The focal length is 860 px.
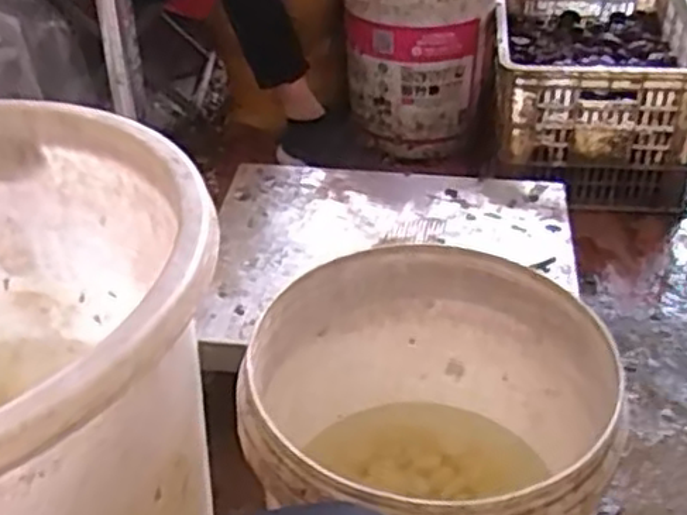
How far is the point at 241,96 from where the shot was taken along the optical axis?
179.6 centimetres

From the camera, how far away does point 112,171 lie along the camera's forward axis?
767 millimetres

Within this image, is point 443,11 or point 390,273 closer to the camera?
point 390,273

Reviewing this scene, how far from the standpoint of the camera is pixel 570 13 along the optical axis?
6.008 feet

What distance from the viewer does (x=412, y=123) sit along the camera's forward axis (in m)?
1.664

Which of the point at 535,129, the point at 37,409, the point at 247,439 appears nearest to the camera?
the point at 37,409

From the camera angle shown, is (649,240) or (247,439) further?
(649,240)

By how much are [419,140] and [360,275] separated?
35.77 inches

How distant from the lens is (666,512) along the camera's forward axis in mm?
1024

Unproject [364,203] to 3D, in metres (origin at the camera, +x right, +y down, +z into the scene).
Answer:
(0.034, -0.085, 1.365)

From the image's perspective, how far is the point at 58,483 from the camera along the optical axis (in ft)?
1.773

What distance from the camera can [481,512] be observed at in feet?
1.896

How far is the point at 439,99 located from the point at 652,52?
0.437 metres

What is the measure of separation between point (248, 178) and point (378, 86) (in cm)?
39.7

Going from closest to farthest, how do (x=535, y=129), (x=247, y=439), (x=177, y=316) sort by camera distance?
(x=177, y=316) < (x=247, y=439) < (x=535, y=129)

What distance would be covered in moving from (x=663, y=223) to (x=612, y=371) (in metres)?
0.851

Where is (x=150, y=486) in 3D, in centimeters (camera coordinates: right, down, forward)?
(-14.1, 16.7, 63.1)

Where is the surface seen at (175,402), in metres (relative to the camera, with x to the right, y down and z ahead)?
(-0.123, 0.106, 0.630)

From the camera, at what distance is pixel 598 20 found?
1821 millimetres

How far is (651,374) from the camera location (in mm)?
1215

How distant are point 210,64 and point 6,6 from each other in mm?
659

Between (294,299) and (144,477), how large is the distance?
8.51 inches
